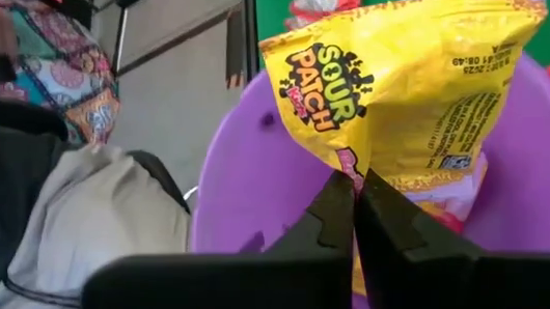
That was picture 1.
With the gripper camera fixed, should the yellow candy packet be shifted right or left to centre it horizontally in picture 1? left
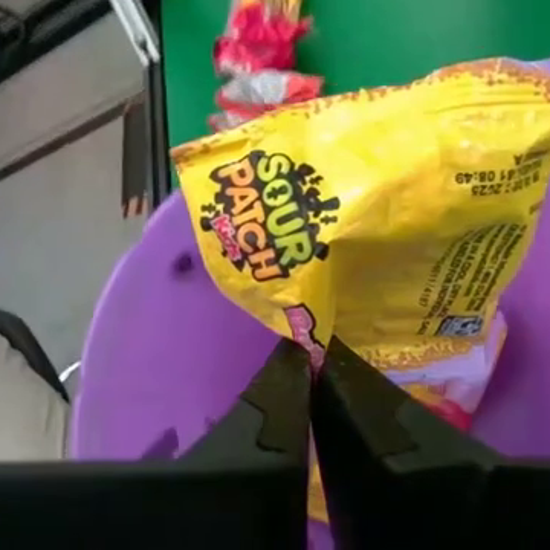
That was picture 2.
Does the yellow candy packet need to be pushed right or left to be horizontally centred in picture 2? left
